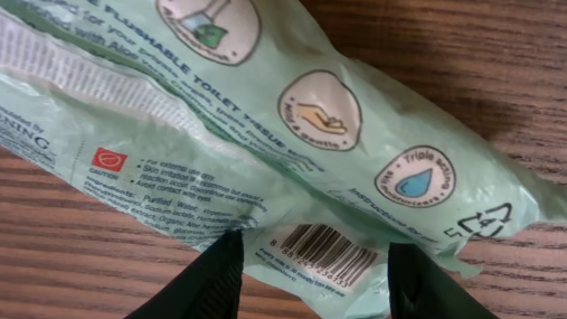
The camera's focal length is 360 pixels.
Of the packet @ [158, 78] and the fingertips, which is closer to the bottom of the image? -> the fingertips
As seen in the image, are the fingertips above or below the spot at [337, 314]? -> above
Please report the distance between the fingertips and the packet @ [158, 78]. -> 5.7 centimetres
